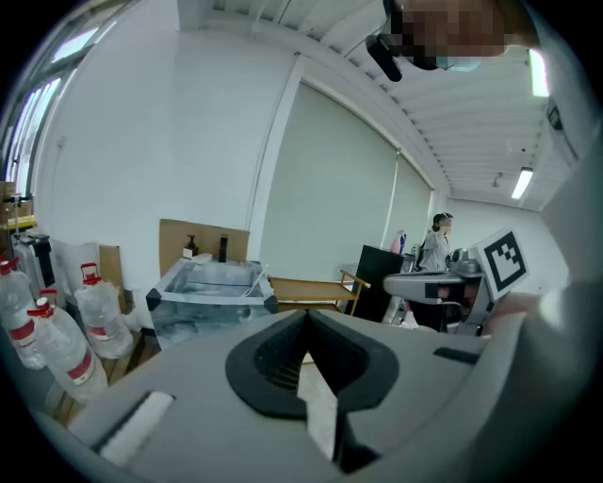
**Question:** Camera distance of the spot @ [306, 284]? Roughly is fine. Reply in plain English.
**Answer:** 112 cm, roughly.

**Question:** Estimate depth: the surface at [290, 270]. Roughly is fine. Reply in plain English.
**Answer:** 139 cm, roughly.

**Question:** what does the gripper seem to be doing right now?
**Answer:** it seems to be holding a flat, pale blade-like piece between its black jaws, though the wider task isn't clear.

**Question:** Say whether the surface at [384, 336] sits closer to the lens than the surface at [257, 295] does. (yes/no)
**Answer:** Yes.

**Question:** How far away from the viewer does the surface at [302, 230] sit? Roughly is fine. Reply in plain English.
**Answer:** 136 cm, roughly.

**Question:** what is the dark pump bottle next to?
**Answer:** it's next to another dark upright item, in front of a brown board.

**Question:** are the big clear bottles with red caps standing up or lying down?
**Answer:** standing up or leaning a bit

